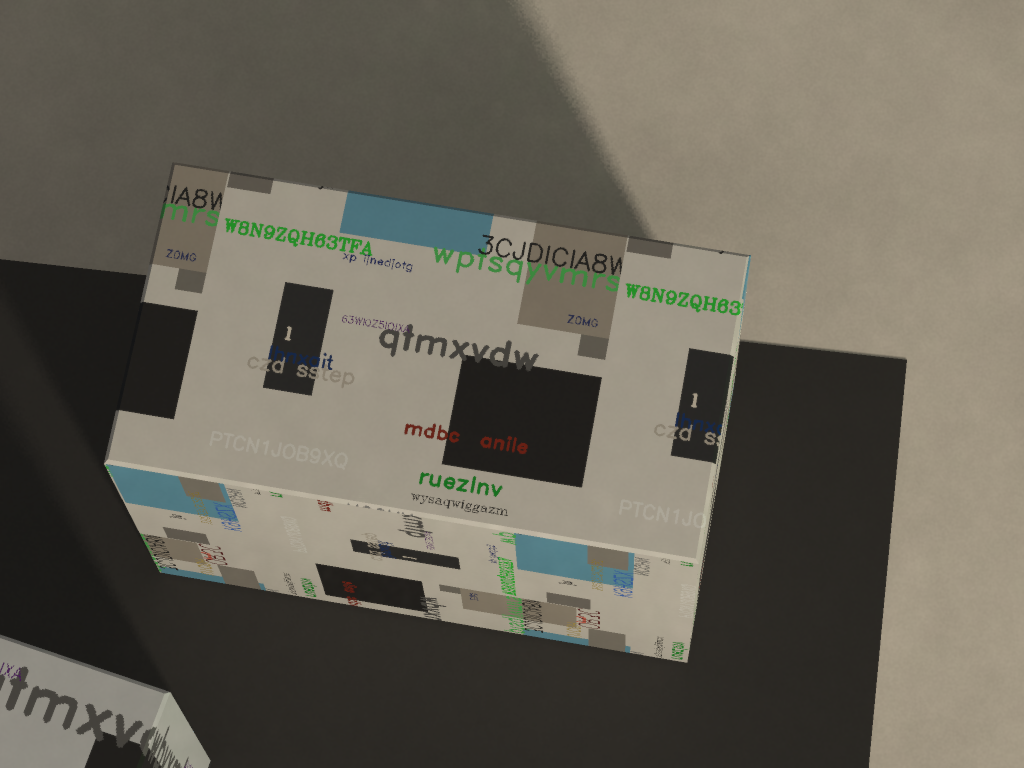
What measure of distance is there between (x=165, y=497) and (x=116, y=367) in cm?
8.9

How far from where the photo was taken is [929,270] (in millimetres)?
754

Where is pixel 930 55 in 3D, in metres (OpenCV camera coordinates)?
(0.099, -0.078, 0.771)

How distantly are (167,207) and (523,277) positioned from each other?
2.93 inches

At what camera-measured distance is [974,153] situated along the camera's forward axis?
0.763m

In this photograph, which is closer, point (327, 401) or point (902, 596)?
point (327, 401)

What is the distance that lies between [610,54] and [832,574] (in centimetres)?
13.6

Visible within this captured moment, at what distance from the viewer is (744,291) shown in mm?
659

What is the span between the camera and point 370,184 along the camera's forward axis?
0.764 meters

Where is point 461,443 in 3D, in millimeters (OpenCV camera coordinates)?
(-10, 12, 651)

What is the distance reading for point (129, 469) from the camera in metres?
0.653

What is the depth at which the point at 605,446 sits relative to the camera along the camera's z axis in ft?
2.131

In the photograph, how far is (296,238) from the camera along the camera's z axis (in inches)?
26.17

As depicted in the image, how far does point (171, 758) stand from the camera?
2.214 ft

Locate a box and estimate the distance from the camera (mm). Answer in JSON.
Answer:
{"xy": [429, 409], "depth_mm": 653}

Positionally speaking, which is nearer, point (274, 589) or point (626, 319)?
point (626, 319)

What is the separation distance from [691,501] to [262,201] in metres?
0.108
